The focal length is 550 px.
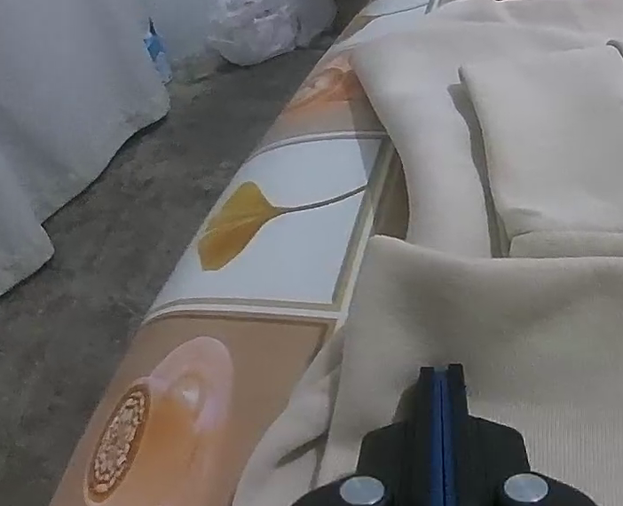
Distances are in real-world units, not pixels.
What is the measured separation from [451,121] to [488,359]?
0.333 feet

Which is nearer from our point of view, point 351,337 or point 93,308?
point 351,337

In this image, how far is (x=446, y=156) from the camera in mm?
173

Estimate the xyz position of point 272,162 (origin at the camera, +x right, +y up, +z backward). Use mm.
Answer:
(-18, 39, -239)

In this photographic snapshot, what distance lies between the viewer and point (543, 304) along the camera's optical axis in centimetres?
11.5

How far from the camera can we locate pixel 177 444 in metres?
0.15

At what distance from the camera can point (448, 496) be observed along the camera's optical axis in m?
0.08

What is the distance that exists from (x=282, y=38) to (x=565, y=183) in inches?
61.72

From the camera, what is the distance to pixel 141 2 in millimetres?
1678

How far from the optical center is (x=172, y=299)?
0.650 ft

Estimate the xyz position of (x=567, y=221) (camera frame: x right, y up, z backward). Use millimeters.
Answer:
(71, 9, -140)

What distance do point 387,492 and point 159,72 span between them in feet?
5.68

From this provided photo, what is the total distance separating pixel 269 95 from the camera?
142.2 cm

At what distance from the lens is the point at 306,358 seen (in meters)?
0.16

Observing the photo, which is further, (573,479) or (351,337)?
(351,337)

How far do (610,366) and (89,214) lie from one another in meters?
1.30

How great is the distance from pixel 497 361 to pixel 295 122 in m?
0.17

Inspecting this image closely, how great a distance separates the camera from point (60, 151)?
1314 mm

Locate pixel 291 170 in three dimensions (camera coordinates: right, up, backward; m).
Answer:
(-0.009, 0.034, -0.229)

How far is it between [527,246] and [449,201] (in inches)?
1.12

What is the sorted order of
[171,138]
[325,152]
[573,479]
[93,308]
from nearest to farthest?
[573,479], [325,152], [93,308], [171,138]

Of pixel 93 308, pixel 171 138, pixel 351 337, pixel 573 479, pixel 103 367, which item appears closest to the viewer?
pixel 573 479

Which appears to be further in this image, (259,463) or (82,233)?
(82,233)
